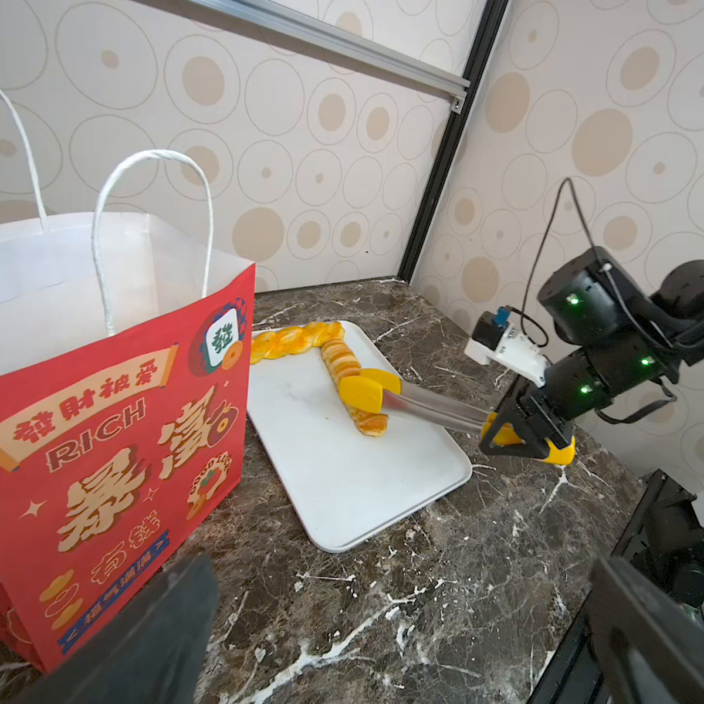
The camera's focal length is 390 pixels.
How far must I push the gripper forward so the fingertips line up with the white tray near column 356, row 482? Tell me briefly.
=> 327 millimeters or so.
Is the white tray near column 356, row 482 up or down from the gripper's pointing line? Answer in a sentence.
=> It's down in the gripper's frame.
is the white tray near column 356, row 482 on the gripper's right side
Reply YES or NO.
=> NO
